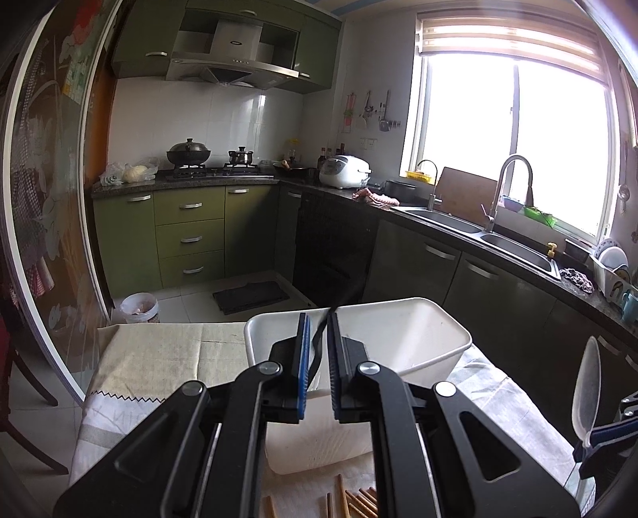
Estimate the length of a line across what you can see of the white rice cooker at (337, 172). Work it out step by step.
Actual size ≈ 34.3 cm
Edges: (318, 172), (371, 172)
Apparent size = 371 − 318 = 53 px
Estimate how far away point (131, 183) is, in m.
1.14
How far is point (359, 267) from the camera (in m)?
1.18
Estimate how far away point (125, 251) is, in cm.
116.6
